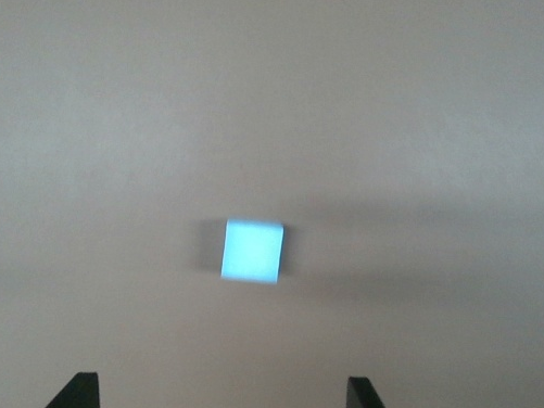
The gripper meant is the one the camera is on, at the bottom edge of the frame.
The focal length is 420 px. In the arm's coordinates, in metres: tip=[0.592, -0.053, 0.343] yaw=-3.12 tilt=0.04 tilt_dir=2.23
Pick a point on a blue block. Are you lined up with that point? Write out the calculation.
Blue block: at (253, 251)
Going straight down, the gripper lands at: (234, 267)
Offset right in the image ≈ 0.020 m
Offset up in the image ≈ 0.018 m
Image right, in the arm's axes = (cos(yaw), sin(yaw)) = (cos(-3.12), sin(-3.12)) = (-1.000, -0.022)
Image up, in the arm's axes = (-sin(yaw), cos(yaw)) = (0.022, -1.000)
Move = offset right * image right + offset up * image up = 0.020 * (-1.000, -0.022) + 0.018 * (0.022, -1.000) = (-0.020, -0.018) m
Target = tip + move = (0.592, -0.053) + (-0.020, -0.018) = (0.572, -0.071) m
Length of the move = sqrt((-0.020)^2 + (-0.018)^2) = 0.027 m
Lined up (within 0.02 m)? 0.027 >= 0.02, so no
